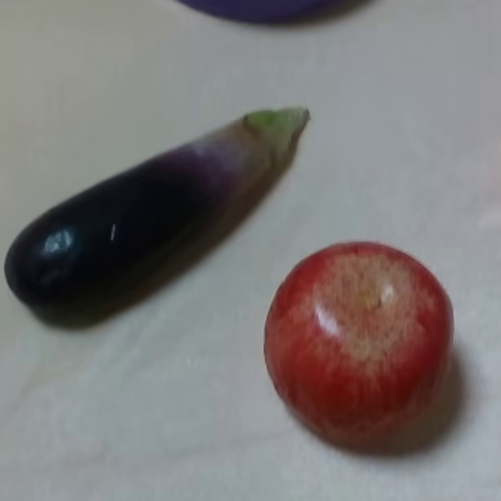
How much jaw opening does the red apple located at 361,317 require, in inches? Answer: about 3.0 in
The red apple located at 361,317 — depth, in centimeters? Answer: about 32.8 cm
